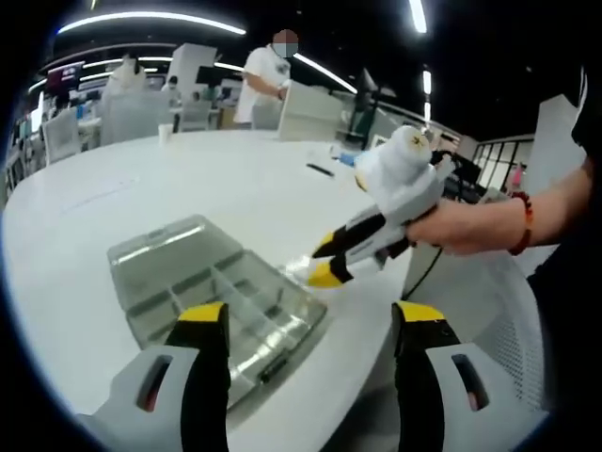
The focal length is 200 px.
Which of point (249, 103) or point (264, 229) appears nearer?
point (264, 229)

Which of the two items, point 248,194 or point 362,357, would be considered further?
point 248,194

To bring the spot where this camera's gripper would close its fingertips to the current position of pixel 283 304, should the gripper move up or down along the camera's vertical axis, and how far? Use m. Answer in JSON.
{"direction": "down", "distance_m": 0.046}

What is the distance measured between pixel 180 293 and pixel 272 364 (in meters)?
0.11

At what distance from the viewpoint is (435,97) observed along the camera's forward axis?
3496mm

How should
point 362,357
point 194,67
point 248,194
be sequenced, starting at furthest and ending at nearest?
1. point 194,67
2. point 248,194
3. point 362,357

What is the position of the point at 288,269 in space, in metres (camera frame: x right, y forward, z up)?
(-0.030, 0.277, -0.071)

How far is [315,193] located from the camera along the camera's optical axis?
0.54 metres

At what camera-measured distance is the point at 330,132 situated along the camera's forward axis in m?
1.45

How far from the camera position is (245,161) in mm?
636

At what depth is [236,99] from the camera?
4003 millimetres

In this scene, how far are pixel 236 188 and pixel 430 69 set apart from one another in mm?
4443

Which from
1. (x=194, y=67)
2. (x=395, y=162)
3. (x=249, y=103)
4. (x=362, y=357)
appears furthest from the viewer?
(x=194, y=67)

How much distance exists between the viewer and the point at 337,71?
3.99 meters

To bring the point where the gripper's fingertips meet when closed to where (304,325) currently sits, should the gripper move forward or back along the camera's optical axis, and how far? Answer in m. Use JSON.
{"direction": "forward", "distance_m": 0.035}

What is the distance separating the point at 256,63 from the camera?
111.8cm

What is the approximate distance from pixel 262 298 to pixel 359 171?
17.6 cm

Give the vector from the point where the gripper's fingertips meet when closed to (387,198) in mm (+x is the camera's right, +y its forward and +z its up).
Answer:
(70, 40, 69)

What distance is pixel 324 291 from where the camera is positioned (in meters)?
0.26

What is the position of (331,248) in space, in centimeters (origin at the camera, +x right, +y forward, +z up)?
(2.9, 26.5, -3.8)

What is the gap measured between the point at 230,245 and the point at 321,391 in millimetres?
201

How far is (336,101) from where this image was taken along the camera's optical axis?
1301mm

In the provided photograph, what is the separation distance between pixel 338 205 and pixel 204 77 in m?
3.87

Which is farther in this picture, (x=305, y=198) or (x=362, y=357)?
(x=305, y=198)

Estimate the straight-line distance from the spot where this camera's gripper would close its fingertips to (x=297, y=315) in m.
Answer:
0.06

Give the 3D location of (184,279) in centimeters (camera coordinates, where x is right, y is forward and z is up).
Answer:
(-12.2, 16.2, -5.8)

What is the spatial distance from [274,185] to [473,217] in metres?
0.46
